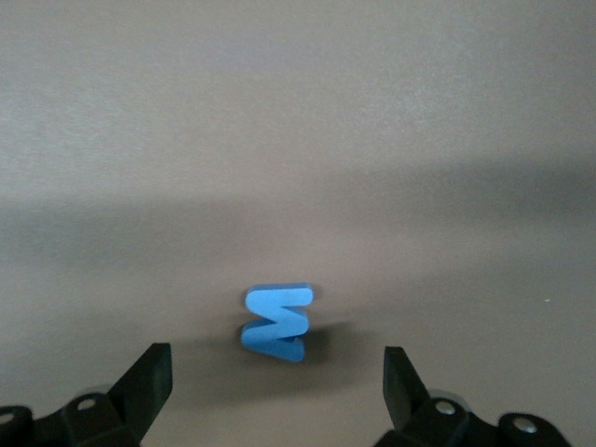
Prompt: Using depth, how far is pixel <241, 88> from pixel <566, 234> (millimetres)?
Response: Roughly 174 millimeters in a straight line.

Prompt: Which one is closer to the lens, pixel <126, 48> or pixel <196, 359>, in this image?
Response: Pixel <126, 48>, by the look of it.

Prompt: Find the distance between pixel <241, 88> and the camera. (Unit: millimetres)
Response: Depth: 161 millimeters.

